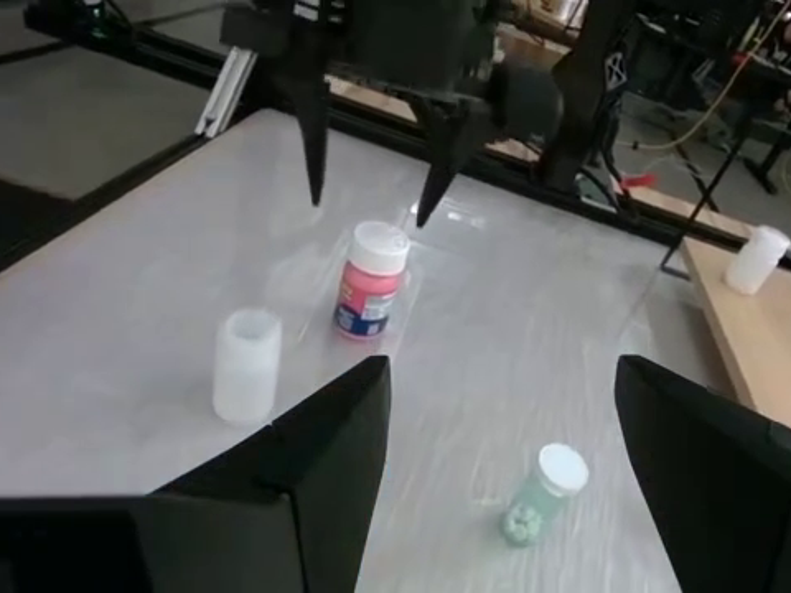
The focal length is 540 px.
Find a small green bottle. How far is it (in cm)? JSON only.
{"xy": [536, 491], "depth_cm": 26.8}
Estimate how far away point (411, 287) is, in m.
0.441
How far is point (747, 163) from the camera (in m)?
3.872
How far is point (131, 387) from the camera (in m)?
0.294
